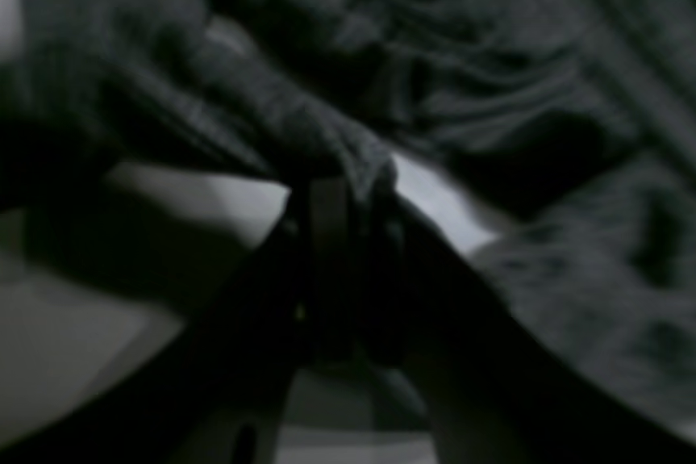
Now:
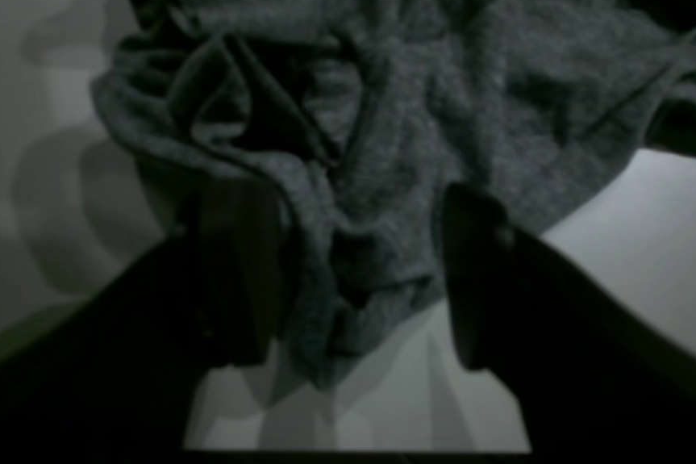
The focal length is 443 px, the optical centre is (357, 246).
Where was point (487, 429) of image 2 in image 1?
out of view
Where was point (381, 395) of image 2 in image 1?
out of view
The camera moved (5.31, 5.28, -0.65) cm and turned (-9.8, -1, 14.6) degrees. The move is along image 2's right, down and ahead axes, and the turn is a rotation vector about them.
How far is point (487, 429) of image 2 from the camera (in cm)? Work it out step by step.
Same point in image 1: out of view, so can't triangulate
Depth by eye ≈ 16.3 cm
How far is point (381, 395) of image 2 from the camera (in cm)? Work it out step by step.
Same point in image 1: out of view, so can't triangulate
Depth by eye ≈ 15.7 cm
